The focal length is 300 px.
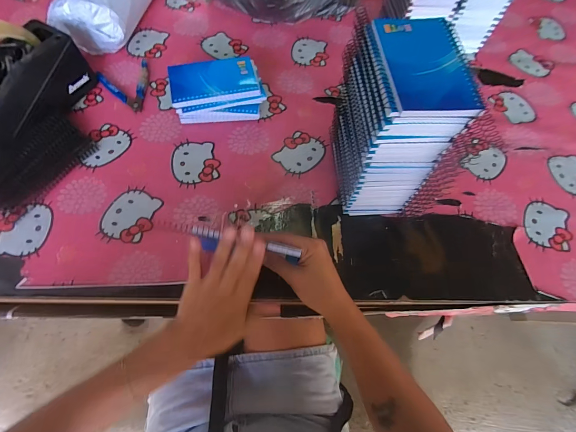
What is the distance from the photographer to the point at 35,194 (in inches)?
17.21

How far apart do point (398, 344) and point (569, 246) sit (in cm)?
87.2

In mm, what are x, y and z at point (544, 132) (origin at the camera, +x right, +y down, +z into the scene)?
(473, -154, 550)

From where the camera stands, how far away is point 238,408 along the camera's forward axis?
1.458 ft

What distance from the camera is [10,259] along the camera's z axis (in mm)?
403

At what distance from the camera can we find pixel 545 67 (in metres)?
0.626

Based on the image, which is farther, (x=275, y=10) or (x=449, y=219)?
(x=275, y=10)

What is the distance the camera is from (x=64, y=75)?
478mm

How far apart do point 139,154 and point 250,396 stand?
419 millimetres

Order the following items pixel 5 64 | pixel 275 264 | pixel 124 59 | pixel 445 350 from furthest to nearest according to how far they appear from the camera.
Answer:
pixel 445 350, pixel 124 59, pixel 5 64, pixel 275 264

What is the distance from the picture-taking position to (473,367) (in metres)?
1.214

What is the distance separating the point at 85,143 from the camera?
1.569 feet

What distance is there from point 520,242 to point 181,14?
0.769 metres

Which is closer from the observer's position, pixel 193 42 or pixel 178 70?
pixel 178 70

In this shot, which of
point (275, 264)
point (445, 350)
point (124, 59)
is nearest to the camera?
point (275, 264)

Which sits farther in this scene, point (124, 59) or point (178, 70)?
point (124, 59)

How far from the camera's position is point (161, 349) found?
1.106ft

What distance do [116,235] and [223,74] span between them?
0.957 ft

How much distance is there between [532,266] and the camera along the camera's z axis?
0.441m

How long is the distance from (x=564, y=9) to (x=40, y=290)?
4.023 feet

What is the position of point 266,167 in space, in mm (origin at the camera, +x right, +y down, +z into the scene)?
(-36, -79, 487)

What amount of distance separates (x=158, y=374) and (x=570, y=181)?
696 millimetres

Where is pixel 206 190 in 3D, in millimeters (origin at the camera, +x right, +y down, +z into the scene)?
(-127, -39, 463)
